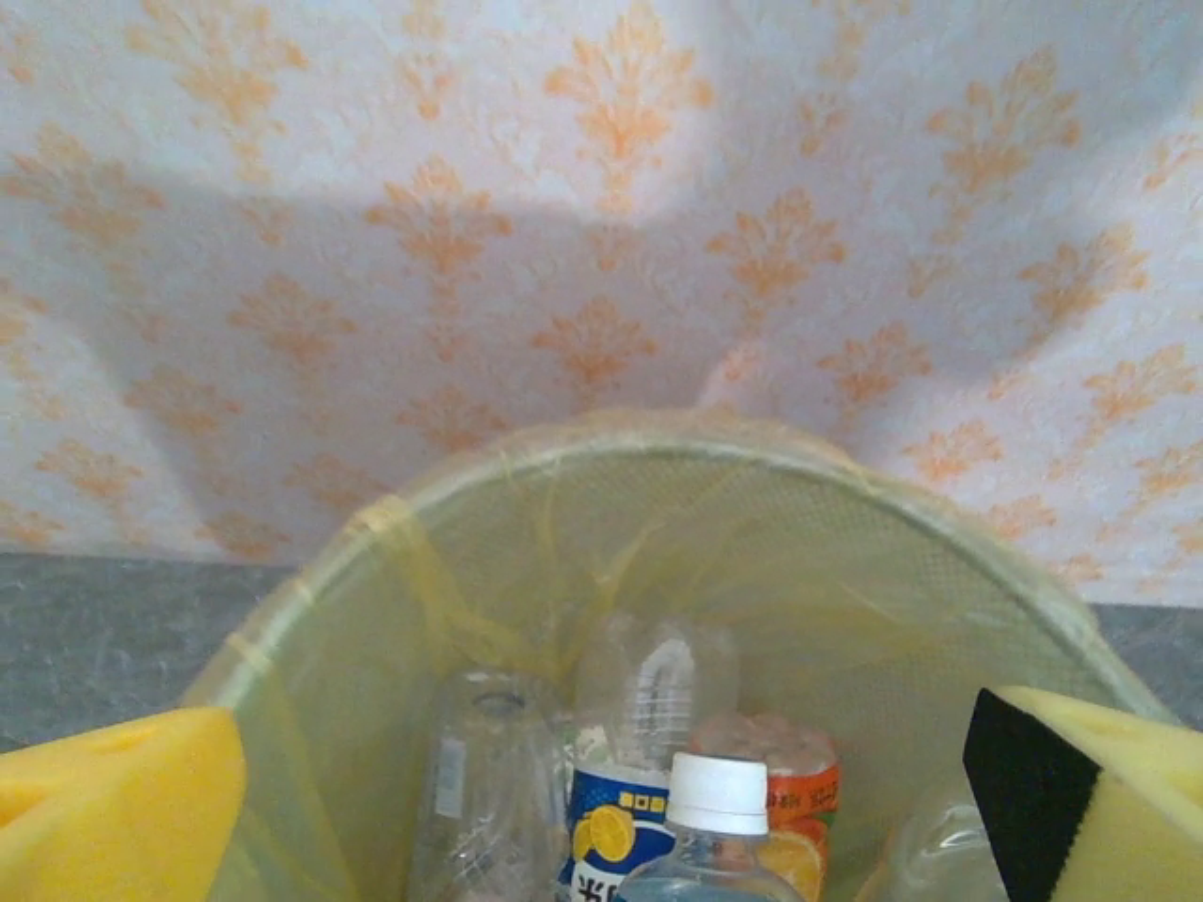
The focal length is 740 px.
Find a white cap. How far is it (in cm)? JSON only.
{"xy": [717, 793], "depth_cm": 22.3}
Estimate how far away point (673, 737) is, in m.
0.27
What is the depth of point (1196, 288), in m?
0.33
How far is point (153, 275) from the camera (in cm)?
32.5
